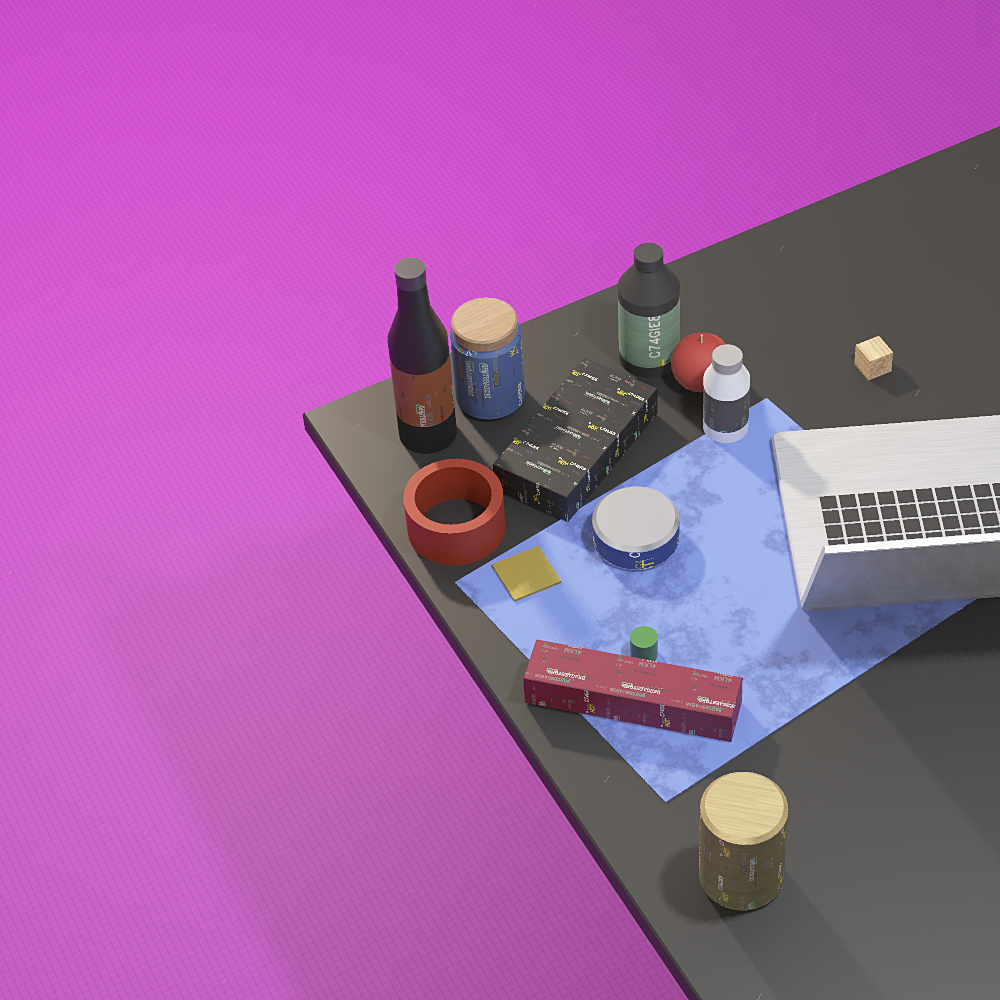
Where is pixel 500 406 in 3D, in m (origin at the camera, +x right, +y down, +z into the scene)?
(0.001, -0.096, 2.477)

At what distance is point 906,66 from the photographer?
12.550ft

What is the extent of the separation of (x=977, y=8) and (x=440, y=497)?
6.194ft

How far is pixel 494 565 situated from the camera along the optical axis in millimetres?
2359

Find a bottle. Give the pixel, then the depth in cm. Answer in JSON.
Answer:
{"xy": [420, 365], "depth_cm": 237.3}

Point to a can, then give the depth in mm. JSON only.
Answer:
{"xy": [742, 840], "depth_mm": 2010}

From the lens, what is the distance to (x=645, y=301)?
244.6 cm

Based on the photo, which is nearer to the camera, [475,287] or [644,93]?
[475,287]

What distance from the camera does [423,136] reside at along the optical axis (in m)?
3.774

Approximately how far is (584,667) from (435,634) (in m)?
0.902

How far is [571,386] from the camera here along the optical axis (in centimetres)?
246.6

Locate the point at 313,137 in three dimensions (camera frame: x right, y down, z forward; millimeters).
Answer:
(-293, -569, 3787)

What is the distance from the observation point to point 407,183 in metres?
3.702

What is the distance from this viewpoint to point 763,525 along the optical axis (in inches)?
93.65

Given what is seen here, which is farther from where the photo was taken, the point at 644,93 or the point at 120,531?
the point at 644,93

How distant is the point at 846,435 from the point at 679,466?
0.172 m

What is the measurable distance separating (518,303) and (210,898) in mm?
1065

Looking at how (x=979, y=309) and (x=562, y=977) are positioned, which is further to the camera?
(x=562, y=977)

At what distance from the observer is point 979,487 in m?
2.379
